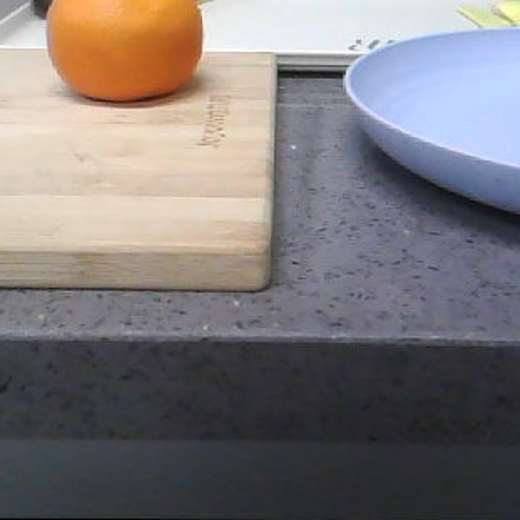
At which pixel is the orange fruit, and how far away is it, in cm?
(116, 34), 36.2 cm
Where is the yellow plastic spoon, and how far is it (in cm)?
(515, 12), 60.1 cm
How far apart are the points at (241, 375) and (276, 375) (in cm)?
1.1
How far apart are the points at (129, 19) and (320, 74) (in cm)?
15.2
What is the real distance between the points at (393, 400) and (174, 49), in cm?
19.9
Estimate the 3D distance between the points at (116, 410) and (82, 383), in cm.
1.4
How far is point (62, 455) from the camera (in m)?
0.29
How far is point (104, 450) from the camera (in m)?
0.28
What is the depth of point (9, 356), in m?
0.25
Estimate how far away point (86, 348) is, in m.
0.24
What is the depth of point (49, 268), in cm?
26.1
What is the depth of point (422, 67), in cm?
43.9
